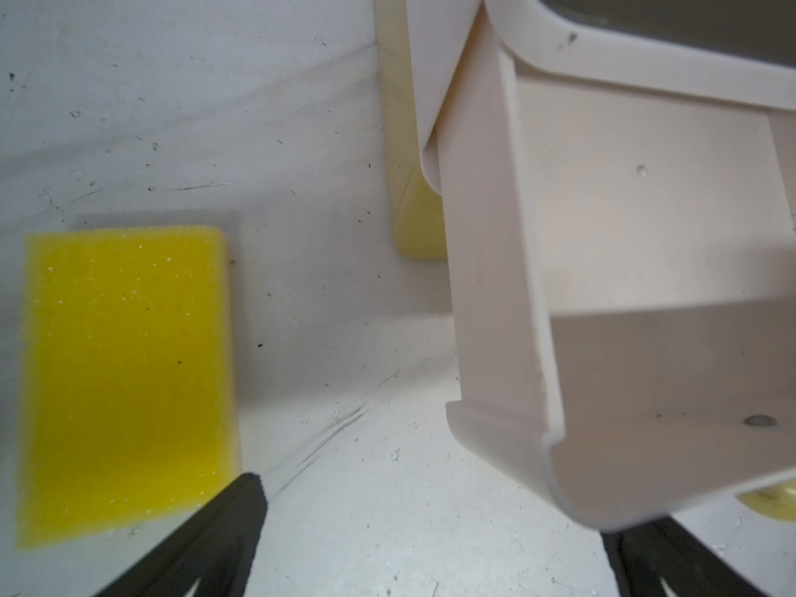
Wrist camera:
L/R offset from the fingertips to the yellow sponge at (124, 379) ... 127 mm to the left
the yellow sponge at (124, 379) offset from the fingertips along pointing direction ... 49 mm
